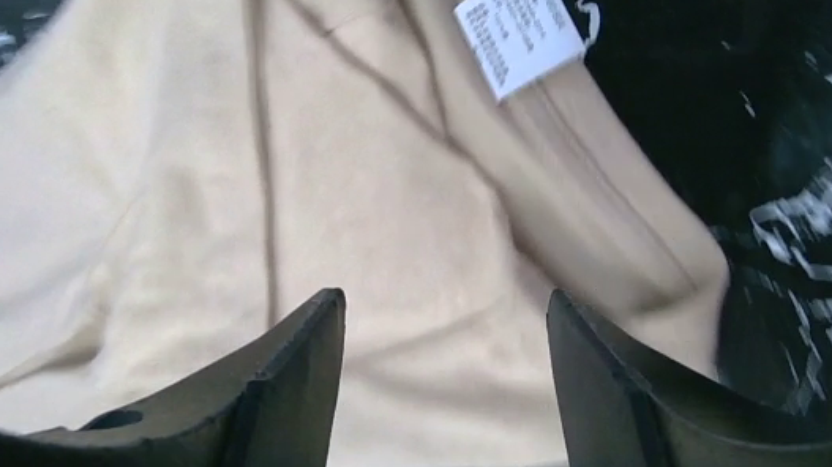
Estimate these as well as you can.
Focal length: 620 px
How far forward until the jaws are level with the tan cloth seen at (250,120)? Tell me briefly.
Roughly 0.090 m.

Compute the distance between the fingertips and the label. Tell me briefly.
Around 0.086 m, I'd say.

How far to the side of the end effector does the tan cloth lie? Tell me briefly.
Approximately 0.070 m to the left.

